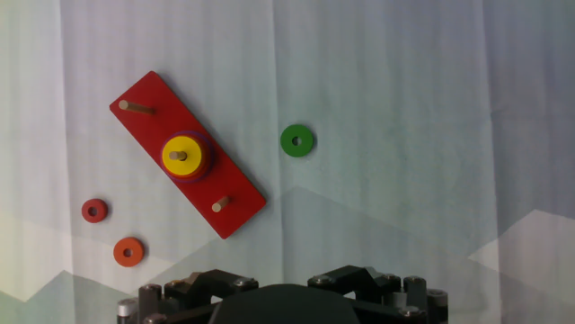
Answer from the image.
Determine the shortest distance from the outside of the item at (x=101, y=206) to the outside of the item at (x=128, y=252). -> about 3 cm
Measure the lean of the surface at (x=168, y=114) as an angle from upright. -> about 88 degrees
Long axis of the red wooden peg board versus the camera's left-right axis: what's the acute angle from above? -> about 49 degrees
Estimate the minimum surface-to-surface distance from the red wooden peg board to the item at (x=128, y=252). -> about 7 cm
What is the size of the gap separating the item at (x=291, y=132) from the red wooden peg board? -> about 5 cm
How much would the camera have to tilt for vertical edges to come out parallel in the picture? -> about 89 degrees
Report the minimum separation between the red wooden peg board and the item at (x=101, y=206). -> about 7 cm
